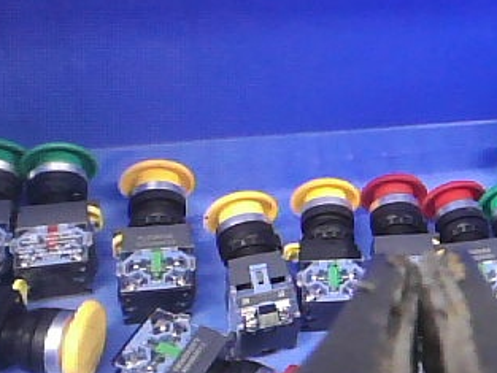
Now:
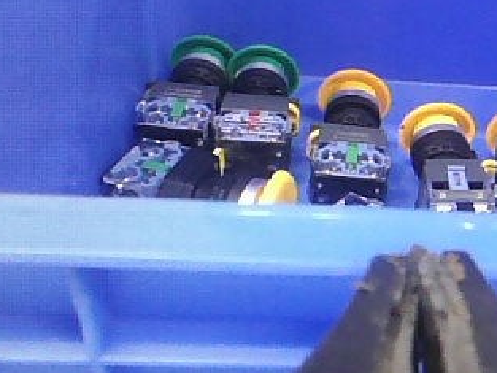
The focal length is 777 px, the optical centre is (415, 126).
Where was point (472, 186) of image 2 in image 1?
[274, 282]
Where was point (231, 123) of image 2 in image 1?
[28, 245]
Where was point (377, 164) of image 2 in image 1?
[182, 267]
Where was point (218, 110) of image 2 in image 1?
[13, 231]
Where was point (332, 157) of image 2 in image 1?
[137, 268]
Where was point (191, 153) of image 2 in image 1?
out of view
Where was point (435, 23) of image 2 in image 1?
[233, 88]
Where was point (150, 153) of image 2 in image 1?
out of view
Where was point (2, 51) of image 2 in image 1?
out of view
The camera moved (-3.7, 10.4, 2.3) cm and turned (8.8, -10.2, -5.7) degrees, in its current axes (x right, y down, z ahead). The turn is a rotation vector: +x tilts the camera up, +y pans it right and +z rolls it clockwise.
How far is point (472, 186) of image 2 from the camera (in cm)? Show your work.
In image 1: (274, 282)
Lens distortion: small
With the camera's turn undone = (274, 282) rotated by (-8.8, 10.2, 5.7) degrees = (390, 399)
Shift in y = 399 - 186 = 213 px
Pixels from centre = 399 - 126 = 273 px
Depth = (focal length × move down - pixels from centre × move ahead) / shift = (777 × 10.4 - 273 × 2.3) / 213 = (8080.8 - 627.9) / 213 = 7452.9 / 213 = 35.0 cm
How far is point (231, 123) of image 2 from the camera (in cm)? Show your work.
In image 1: (28, 245)
Lens distortion: small
With the camera's turn undone = (28, 245) rotated by (-8.8, 10.2, 5.7) degrees = (164, 327)
Shift in y = 327 - 123 = 204 px
Pixels from centre = 327 - 126 = 201 px
Depth = (focal length × move down - pixels from centre × move ahead) / shift = (777 × 10.4 - 201 × 2.3) / 204 = (8080.8 - 462.3) / 204 = 7618.5 / 204 = 37.3 cm
